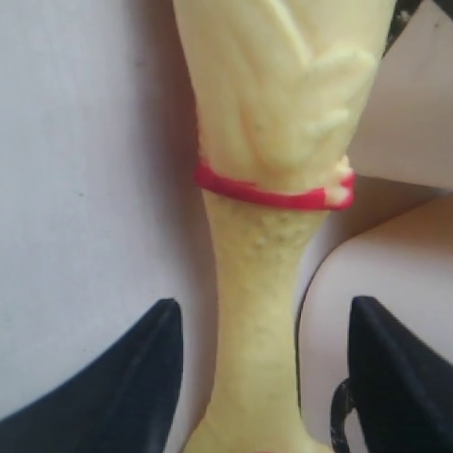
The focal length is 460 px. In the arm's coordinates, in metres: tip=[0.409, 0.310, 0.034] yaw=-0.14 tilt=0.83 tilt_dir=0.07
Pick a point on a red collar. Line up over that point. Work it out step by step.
Red collar: at (312, 200)
Where the gripper would land: (153, 282)
Gap right in the picture ≈ 0.013 m
Gap up in the picture ≈ 0.033 m
Picture right, in the arm's axes = (cos(yaw), sin(yaw)) = (cos(-0.14), sin(-0.14)) = (0.990, -0.140)
Picture up, in the arm's axes = (-sin(yaw), cos(yaw)) = (0.140, 0.990)
Move = gap right × picture right + gap up × picture up = 0.013 × (0.990, -0.140) + 0.033 × (0.140, 0.990) = (0.017, 0.031) m
New position = tip + move = (0.409, 0.310) + (0.017, 0.031) = (0.426, 0.341) m
Distance to move = √(0.017² + 0.031²) = 0.035 m
Lined up before the move (within 0.02 m)? 0.035 ≥ 0.02, so no
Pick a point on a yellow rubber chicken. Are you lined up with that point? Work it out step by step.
Yellow rubber chicken: at (283, 70)
Where the gripper would land: (153, 282)
Gap right in the picture ≈ -0.006 m (measured in the arm's xy plane; from this camera angle, the point appears right of the landing spot)
Gap up in the picture ≈ 0.064 m
Picture right, in the arm's axes = (cos(yaw), sin(yaw)) = (cos(-0.14), sin(-0.14)) = (0.990, -0.140)
Picture up, in the arm's axes = (-sin(yaw), cos(yaw)) = (0.140, 0.990)
Move = gap right × picture right + gap up × picture up = -0.006 × (0.990, -0.140) + 0.064 × (0.140, 0.990) = (0.003, 0.064) m
New position = tip + move = (0.409, 0.310) + (0.003, 0.064) = (0.412, 0.374) m
Distance to move = √(0.003² + 0.064²) = 0.064 m
Lined up (within 0.02 m)? 0.064 ≥ 0.02, so no
